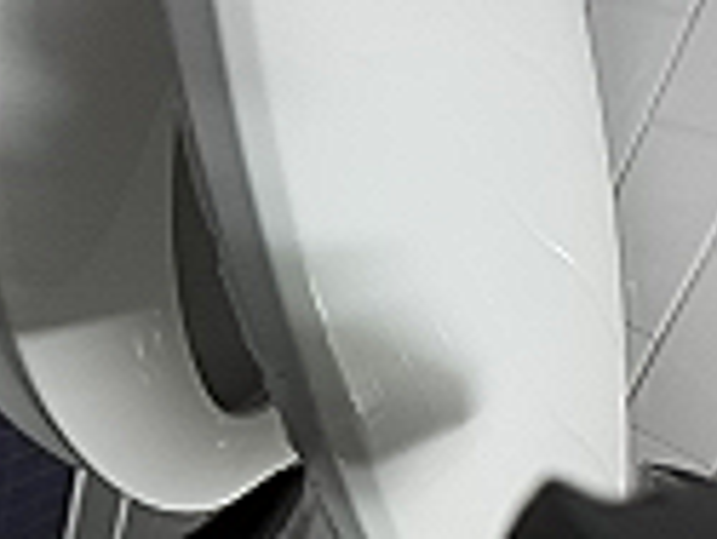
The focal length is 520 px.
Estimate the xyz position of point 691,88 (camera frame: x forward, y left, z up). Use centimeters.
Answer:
(38.7, -25.5, 13.8)

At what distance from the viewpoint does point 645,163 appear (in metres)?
0.414

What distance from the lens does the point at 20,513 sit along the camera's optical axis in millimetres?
787

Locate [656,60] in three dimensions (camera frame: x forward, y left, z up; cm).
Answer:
(39.8, -23.4, 16.4)

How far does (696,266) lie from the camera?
1.307ft

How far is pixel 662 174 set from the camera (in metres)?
0.406

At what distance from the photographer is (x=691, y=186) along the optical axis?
39.5 centimetres

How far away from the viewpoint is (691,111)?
1.276ft

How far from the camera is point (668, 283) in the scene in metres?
0.413

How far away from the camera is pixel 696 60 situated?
1.255ft

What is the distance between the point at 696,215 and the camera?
1.295ft
